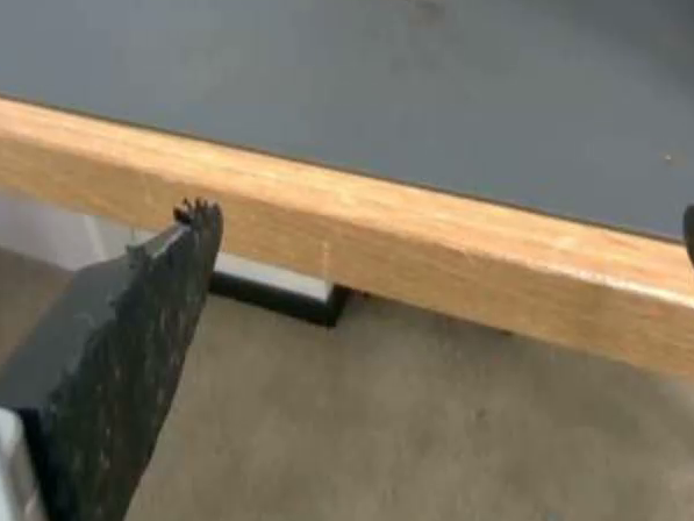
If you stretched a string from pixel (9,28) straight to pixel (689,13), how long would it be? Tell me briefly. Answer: The distance from pixel (9,28) to pixel (689,13) is 34.5cm.
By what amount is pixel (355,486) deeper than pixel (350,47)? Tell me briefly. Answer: The depth offset of pixel (355,486) relative to pixel (350,47) is 77.0cm.
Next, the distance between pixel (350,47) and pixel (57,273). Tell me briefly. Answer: The real-world distance between pixel (350,47) and pixel (57,273) is approximately 136.7cm.
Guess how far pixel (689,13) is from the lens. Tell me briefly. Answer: Pixel (689,13) has a depth from the camera of 26.8cm.
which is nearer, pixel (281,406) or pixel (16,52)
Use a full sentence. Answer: Between pixel (281,406) and pixel (16,52), the one that comes first in depth is pixel (16,52).
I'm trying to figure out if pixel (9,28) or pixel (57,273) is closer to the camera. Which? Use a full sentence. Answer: Between pixel (9,28) and pixel (57,273), the one that comes first in depth is pixel (9,28).
